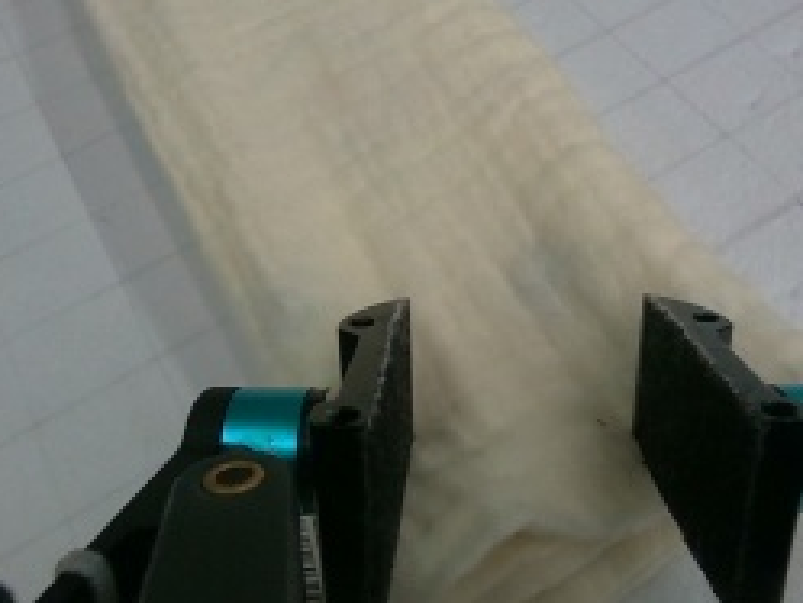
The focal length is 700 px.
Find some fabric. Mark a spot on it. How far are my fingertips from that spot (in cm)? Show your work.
Where the fingertips would meet: pixel (509, 372), depth ≈ 11.2 cm
Fabric: pixel (391, 162), depth ≈ 14.4 cm
Forward = object depth - fingertip depth = 14.4 - 11.2 = 3.2 cm
Right of the fingertips ≈ -2.2 cm
Down from the fingertips ≈ -4.1 cm
Total distance = sqrt(forward^2 + right^2 + down^2) = sqrt(3.2^2 + (-2.2)^2 + (-4.1)^2) = 5.6 cm
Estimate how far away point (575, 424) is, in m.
0.099
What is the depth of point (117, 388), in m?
0.125
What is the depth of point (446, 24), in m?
0.160
